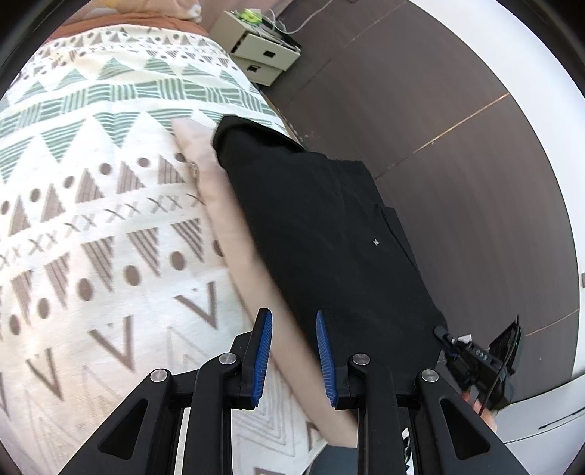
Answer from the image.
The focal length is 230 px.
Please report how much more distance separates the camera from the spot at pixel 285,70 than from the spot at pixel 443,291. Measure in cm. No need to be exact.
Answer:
21 cm.
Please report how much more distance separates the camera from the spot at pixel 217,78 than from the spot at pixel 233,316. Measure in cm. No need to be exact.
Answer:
16 cm.
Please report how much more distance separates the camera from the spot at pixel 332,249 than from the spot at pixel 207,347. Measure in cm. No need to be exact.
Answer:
3 cm.
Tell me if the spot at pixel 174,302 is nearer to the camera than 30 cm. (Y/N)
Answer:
Y.
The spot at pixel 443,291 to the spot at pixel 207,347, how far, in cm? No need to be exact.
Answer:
116 cm.
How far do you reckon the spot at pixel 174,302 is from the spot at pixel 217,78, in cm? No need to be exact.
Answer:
39 cm.
